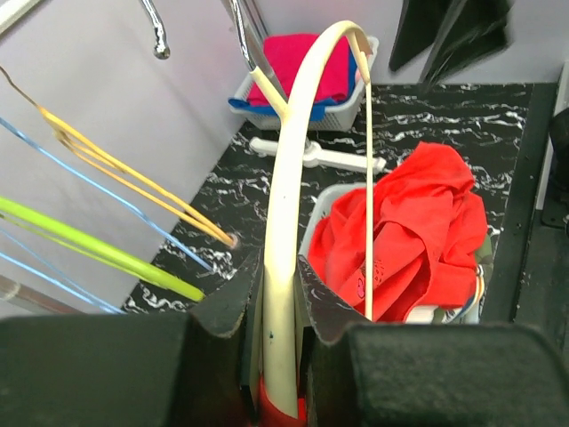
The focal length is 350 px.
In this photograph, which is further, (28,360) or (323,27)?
(323,27)

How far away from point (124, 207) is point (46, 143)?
8.00 inches

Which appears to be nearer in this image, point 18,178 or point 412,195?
point 412,195

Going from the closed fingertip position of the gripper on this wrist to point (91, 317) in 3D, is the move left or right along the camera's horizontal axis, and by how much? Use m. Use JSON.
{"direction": "left", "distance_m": 0.018}

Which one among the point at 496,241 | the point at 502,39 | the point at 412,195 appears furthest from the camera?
the point at 496,241

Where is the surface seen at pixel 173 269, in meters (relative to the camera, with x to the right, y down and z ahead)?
(-0.263, 0.123, 0.814)

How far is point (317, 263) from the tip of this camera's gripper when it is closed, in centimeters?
33.2

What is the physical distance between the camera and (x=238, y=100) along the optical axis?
896 mm

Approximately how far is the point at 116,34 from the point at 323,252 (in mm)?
592

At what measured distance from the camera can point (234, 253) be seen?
0.77 meters

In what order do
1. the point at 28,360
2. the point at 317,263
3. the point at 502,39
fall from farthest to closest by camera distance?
1. the point at 317,263
2. the point at 502,39
3. the point at 28,360

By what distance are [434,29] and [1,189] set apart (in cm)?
68.7

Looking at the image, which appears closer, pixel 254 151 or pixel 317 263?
pixel 317 263

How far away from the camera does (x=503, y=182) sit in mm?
635

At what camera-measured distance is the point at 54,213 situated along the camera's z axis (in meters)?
0.65

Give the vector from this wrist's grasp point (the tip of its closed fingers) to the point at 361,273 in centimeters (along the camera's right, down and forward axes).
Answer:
(8.6, 4.4, 23.4)

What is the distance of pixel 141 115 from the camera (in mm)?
755

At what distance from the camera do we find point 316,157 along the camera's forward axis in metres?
0.81

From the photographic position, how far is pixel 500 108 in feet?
2.39

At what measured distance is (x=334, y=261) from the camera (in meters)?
0.43

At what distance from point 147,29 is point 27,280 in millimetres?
552

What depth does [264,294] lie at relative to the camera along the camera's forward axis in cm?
11.4

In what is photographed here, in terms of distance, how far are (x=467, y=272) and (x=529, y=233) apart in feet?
0.88

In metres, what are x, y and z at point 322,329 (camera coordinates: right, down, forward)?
(0.008, 0.024, 0.075)

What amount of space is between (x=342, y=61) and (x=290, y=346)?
0.83 meters

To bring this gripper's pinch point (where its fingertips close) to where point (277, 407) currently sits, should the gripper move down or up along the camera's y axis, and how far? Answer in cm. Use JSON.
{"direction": "down", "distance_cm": 3.7}

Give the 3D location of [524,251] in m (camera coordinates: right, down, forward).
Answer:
(0.393, 0.057, 0.565)
